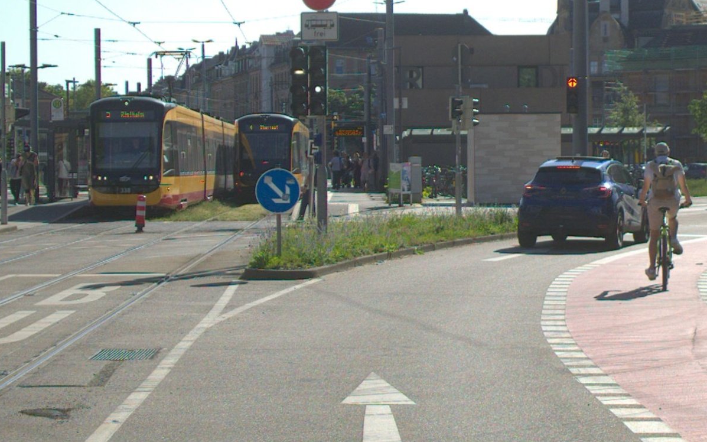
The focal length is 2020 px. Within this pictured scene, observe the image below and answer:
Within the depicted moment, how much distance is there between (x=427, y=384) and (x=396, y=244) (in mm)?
17322

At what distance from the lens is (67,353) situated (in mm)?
16396

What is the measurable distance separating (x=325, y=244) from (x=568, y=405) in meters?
15.0

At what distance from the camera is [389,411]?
12614 mm

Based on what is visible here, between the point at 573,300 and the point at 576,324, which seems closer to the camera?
the point at 576,324

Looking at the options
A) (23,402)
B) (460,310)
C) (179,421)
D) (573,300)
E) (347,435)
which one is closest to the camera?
(347,435)

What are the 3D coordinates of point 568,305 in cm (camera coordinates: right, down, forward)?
(239, 93, 2244)

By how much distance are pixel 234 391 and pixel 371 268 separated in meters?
14.7

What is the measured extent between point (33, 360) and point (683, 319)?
7.49 metres

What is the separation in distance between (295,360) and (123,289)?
29.6 feet

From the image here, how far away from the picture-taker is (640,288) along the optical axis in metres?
25.5

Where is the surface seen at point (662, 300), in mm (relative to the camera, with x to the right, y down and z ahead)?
(3587, 915, 23368)

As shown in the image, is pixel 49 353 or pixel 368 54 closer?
pixel 49 353

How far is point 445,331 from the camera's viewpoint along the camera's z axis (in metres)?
18.9

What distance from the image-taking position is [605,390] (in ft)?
45.5

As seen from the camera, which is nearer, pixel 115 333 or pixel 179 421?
pixel 179 421

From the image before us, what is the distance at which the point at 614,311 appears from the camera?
2138 centimetres

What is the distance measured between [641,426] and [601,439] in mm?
649

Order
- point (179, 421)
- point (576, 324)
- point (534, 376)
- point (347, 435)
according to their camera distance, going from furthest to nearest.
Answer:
point (576, 324), point (534, 376), point (179, 421), point (347, 435)

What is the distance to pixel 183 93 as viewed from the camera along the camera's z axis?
59.7 m

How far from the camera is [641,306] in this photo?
72.7ft

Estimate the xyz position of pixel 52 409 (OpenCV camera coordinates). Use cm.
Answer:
(-187, 116, 1264)

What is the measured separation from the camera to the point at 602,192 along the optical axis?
3477 cm
